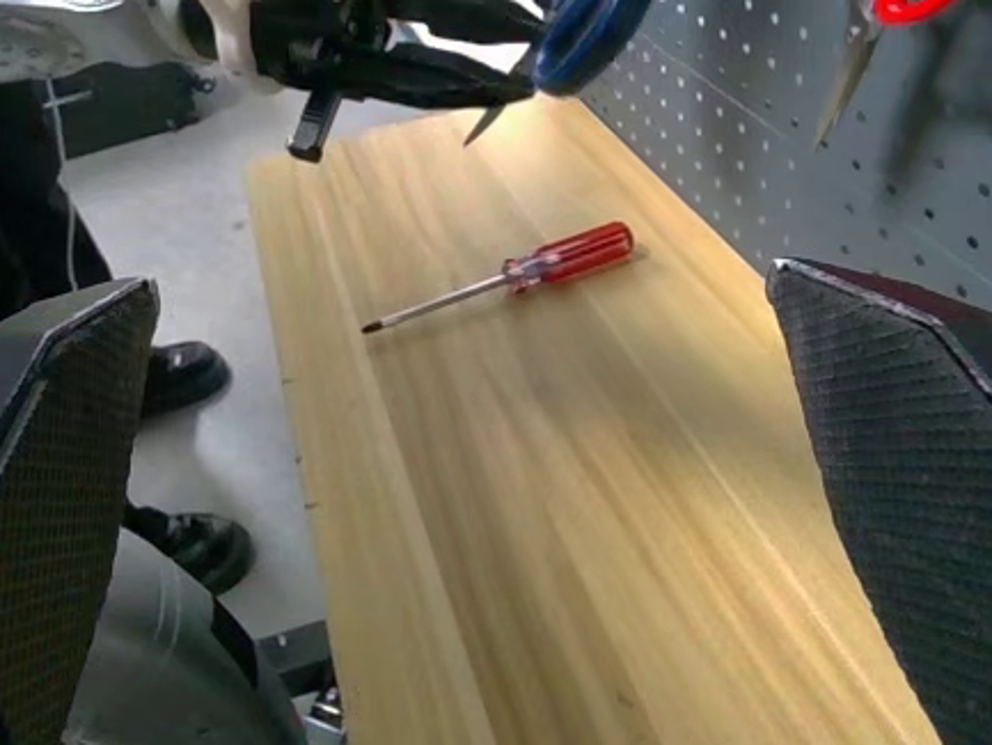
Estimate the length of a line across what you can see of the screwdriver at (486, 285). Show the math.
Real size ~ 17.8 cm
Opposite edges: (361, 327), (631, 237)
Size in the image = sqrt((631 - 361)**2 + (327 - 237)**2) = 285 px
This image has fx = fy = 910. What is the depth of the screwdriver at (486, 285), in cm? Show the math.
Depth = focal length * real size / size in the image = 910 * 17.8 / 285 = 56.8 cm
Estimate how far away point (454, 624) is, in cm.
38.7
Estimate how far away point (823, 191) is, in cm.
44.6
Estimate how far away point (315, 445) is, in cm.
49.5
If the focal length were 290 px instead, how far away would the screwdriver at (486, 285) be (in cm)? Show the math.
Depth = focal length * real size / size in the image = 290 * 17.8 / 285 = 18.1 cm
